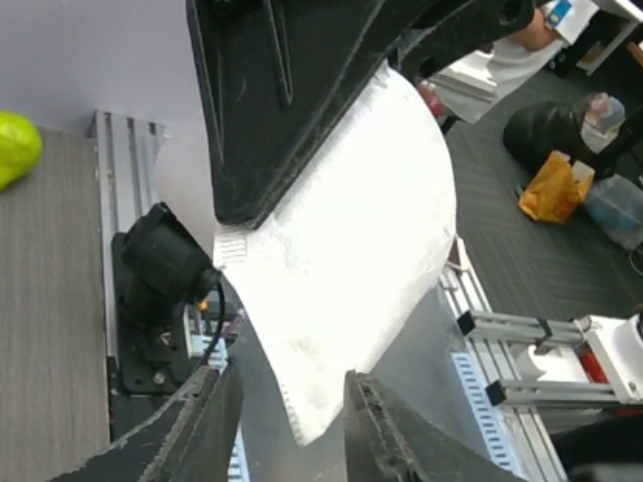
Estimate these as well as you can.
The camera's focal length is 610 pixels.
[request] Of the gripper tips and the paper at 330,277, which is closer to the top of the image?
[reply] the paper at 330,277
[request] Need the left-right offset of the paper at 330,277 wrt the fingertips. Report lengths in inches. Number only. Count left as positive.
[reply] -0.4
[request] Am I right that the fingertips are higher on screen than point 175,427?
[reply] yes
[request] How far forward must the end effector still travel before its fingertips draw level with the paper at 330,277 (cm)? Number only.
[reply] 3.2
